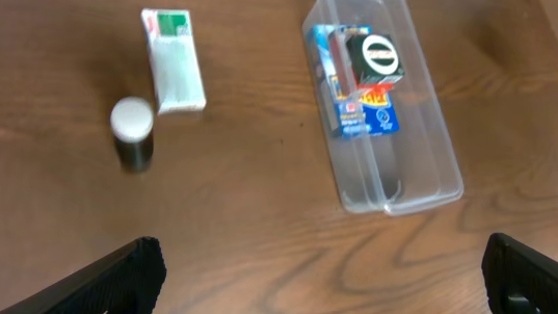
**Question:** The distance from the gripper fingertips to the small dark bottle is what? (in inches) No need to be exact.
**Answer:** 9

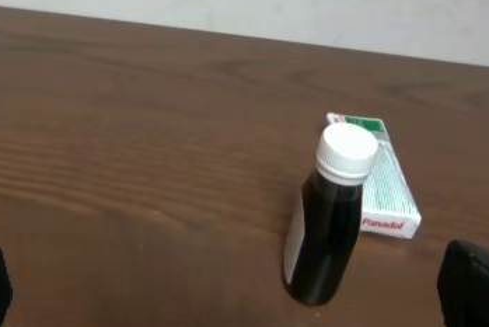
**Question:** The distance from the gripper fingertips to the bottle is what? (in inches) No need to be exact.
**Answer:** 7

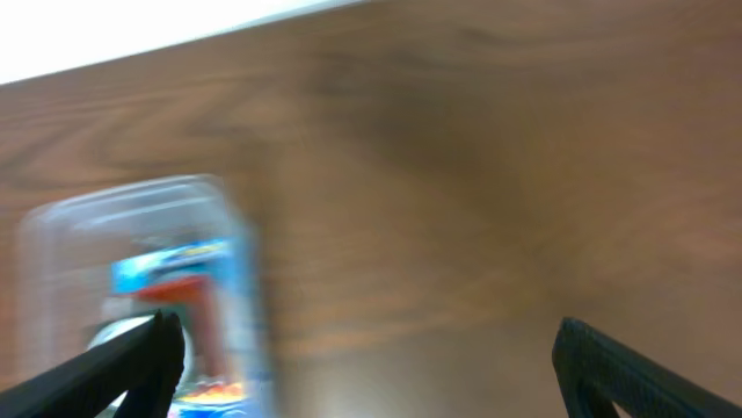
**Question:** The distance from the gripper fingertips to the container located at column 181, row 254 is what? (in inches) No need to be exact.
**Answer:** 11

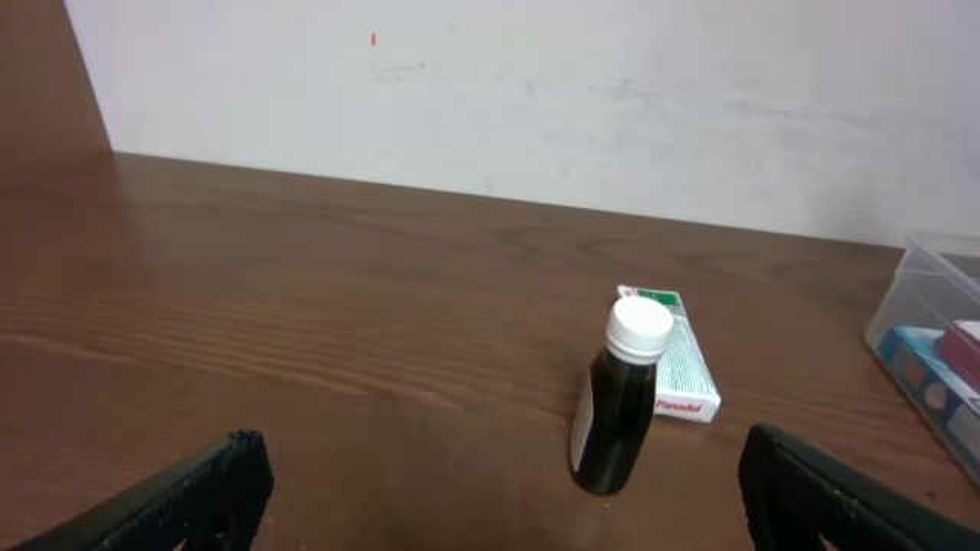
**Question:** The distance from the gripper fingertips to the box located at column 921, row 335 is what? (in inches) No need to be exact.
**Answer:** 17

